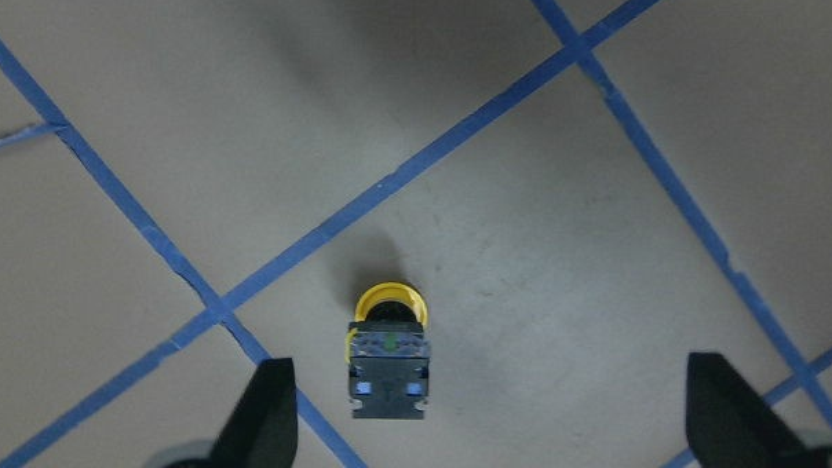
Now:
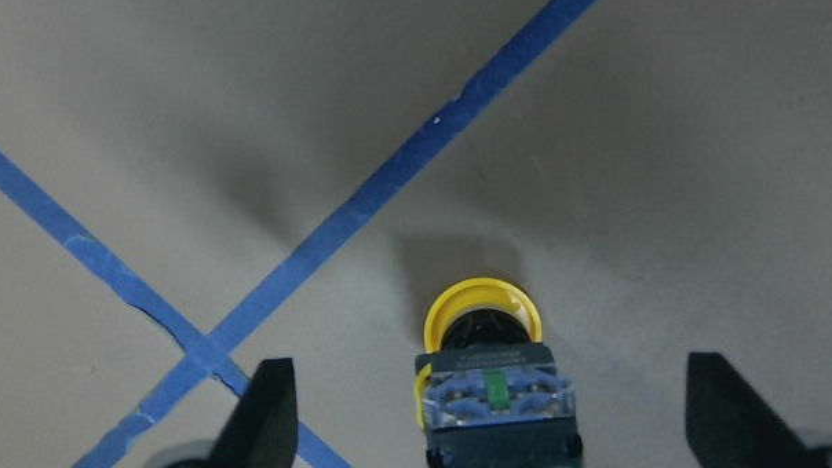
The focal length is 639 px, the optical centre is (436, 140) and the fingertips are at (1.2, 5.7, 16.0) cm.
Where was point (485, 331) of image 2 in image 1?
[390, 313]
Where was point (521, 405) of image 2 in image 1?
[401, 350]
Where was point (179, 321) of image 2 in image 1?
[205, 286]
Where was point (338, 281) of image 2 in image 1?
[306, 274]
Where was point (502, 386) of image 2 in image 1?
[393, 341]
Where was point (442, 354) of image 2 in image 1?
[365, 322]
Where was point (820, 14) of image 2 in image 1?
[609, 154]
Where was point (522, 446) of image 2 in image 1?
[397, 370]
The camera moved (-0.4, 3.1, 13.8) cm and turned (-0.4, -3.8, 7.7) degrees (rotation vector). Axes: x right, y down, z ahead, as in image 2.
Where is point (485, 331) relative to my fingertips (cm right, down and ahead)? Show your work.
Match in image 1: (390, 313)
Lens distortion: small
Corrected for the turn = (390, 313) rotated by (0.4, 3.8, -7.7) degrees = (456, 310)
Shift in x = 456 - 485 = -29 px
Pixels from centre = 456 - 436 = 20 px
Depth = (focal length * move right - pixels from centre * move ahead) / shift = (639 * (-0.4) - 20 * 13.8) / (-29) = (-255.6 - 276) / (-29) = -531.6 / (-29) = 18.3 cm
Right of the camera = (x - centre x) * depth / focal length = (485 - 436) * 18.3 / 639 = 1.4 cm
Down from the camera = (y - centre y) * depth / focal length = (331 - 140) * 18.3 / 639 = 5.5 cm
From the fingertips = (right, down, depth) - fingertips = (1.4, 5.5, 18.3) - (1.2, 5.7, 16.0) = (0.2, -0.2, 2.3) cm
Would closing now pinch that exact spot? no
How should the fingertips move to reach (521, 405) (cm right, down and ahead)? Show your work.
Match in image 1: (401, 350)
Lens distortion: small
Corrected for the turn = (401, 350) rotated by (0.4, 3.8, -7.7) degrees = (471, 345)
Shift in y = 345 - 405 = -60 px
Pixels from centre = 345 - 140 = 205 px
Depth = (focal length * move down - pixels from centre * move ahead) / shift = (639 * 3.1 - 205 * 13.8) / (-60) = (1980.9 - 2829) / (-60) = -848.1 / (-60) = 14.1 cm
Right of the camera = (x - centre x) * depth / focal length = (521 - 436) * 14.1 / 639 = 1.9 cm
Down from the camera = (y - centre y) * depth / focal length = (405 - 140) * 14.1 / 639 = 5.8 cm
From the fingertips = (right, down, depth) - fingertips = (1.9, 5.8, 14.1) - (1.2, 5.7, 16.0) = (0.7, 0.1, -1.9) cm
Would closing now pinch that exact spot? yes
